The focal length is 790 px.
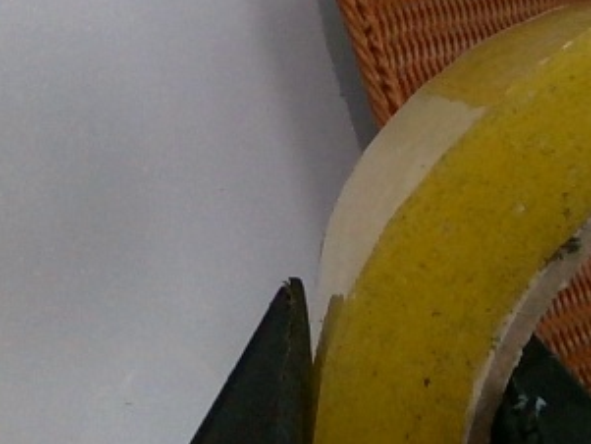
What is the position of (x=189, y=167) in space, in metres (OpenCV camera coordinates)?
(-0.052, -0.027, 0.387)

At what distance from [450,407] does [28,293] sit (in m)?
0.301

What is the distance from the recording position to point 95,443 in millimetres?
339

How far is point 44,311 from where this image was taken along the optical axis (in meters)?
0.347

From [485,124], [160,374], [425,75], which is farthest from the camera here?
[425,75]

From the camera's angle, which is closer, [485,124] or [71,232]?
[485,124]

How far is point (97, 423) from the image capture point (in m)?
0.342

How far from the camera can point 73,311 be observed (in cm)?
35.1

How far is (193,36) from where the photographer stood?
408 mm

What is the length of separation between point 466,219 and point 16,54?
34.7 centimetres

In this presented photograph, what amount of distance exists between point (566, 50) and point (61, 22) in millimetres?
357

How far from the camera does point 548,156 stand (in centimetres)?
7.2

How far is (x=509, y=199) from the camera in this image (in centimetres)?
7.3

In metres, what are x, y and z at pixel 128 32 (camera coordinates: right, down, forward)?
(-0.086, -0.098, 0.397)

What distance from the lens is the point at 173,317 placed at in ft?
1.196

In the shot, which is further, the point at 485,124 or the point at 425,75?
the point at 425,75

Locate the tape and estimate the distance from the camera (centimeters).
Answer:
(466,232), 7.4 centimeters
